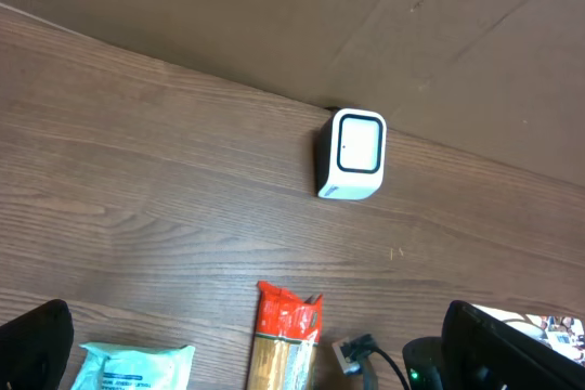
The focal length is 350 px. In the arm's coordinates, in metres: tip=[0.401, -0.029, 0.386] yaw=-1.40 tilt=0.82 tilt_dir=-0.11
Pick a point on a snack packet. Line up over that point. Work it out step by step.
Snack packet: at (289, 317)
Going straight down, the gripper lands at: (165, 313)
Offset right in the image ≈ 0.168 m
Offset up in the image ≈ -0.005 m
Image right, in the arm's axes = (cos(yaw), sin(yaw)) = (cos(-1.40), sin(-1.40)) = (0.170, -0.985)
Image up, in the arm's axes = (-sin(yaw), cos(yaw)) = (0.985, 0.170)
Move = offset right × image right + offset up × image up = 0.168 × (0.170, -0.985) + (-0.005) × (0.985, 0.170) = (0.024, -0.166) m
Target = tip + move = (0.401, -0.029) + (0.024, -0.166) = (0.425, -0.195) m
Length of the move = √(0.024² + (-0.166)²) = 0.168 m
Lined up already (within 0.02 m)? 0.168 ≥ 0.02, so no
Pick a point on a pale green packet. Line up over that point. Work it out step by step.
Pale green packet: at (121, 367)
Going straight down, the gripper lands at: (165, 313)
Offset right in the image ≈ -0.046 m
Offset up in the image ≈ -0.060 m
Image right, in the arm's axes = (cos(yaw), sin(yaw)) = (cos(-1.40), sin(-1.40)) = (0.170, -0.985)
Image up, in the arm's axes = (-sin(yaw), cos(yaw)) = (0.985, 0.170)
Move = offset right × image right + offset up × image up = -0.046 × (0.170, -0.985) + (-0.060) × (0.985, 0.170) = (-0.067, 0.035) m
Target = tip + move = (0.401, -0.029) + (-0.067, 0.035) = (0.334, 0.006) m
Length of the move = √((-0.067)² + 0.035²) = 0.076 m
Lined up already (within 0.02 m)? 0.076 ≥ 0.02, so no
